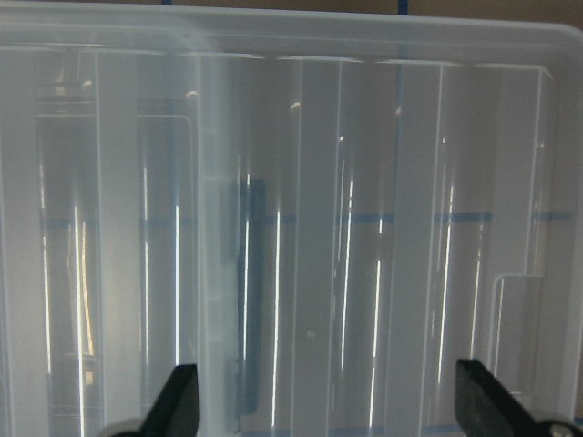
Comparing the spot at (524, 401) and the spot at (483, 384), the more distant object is the spot at (524, 401).
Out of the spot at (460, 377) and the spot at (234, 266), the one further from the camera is the spot at (234, 266).
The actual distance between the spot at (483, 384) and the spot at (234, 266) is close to 0.200 metres.
